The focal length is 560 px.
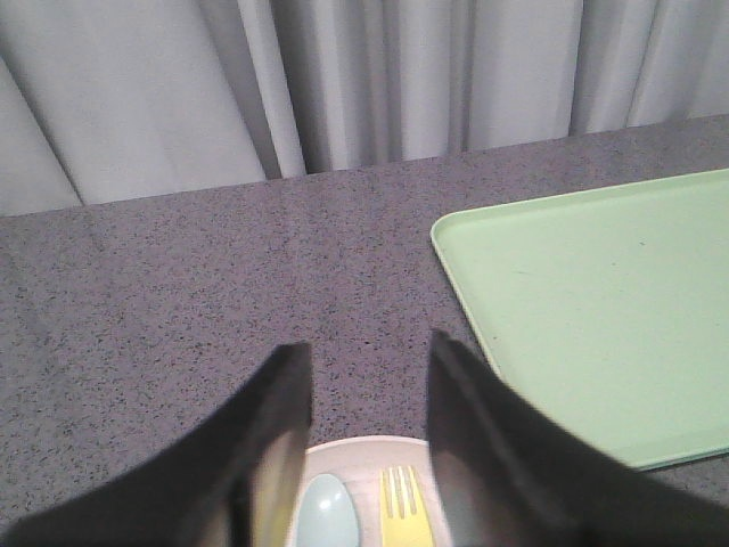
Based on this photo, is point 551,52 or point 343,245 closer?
point 343,245

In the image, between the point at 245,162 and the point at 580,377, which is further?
the point at 245,162

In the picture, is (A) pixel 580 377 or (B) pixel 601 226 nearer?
(A) pixel 580 377

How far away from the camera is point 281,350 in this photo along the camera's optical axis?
0.113 metres

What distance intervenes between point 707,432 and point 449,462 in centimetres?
28.5

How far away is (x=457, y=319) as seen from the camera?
40.9 centimetres

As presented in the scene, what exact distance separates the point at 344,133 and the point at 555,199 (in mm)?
231

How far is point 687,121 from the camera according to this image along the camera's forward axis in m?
0.634

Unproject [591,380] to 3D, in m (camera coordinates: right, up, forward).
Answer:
(0.142, -0.083, 0.352)

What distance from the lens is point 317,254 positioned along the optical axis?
0.491 meters

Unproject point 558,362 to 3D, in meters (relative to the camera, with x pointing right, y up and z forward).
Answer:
(0.126, -0.075, 0.366)

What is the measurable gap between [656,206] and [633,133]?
6.26 inches

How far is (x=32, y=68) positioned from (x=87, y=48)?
5.7cm

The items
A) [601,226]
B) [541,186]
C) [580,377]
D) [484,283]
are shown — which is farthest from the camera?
[541,186]

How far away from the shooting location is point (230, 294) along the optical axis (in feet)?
1.501

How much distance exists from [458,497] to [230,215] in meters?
0.490

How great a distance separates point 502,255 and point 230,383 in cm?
23.6

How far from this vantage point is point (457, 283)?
1.389 feet

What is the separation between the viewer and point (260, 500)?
80 millimetres

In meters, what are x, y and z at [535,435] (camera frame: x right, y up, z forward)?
(0.024, -0.026, 0.078)

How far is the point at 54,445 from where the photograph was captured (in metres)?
0.351

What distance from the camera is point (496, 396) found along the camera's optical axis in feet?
0.296

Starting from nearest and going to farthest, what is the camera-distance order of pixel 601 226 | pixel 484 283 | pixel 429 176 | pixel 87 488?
pixel 87 488
pixel 484 283
pixel 601 226
pixel 429 176
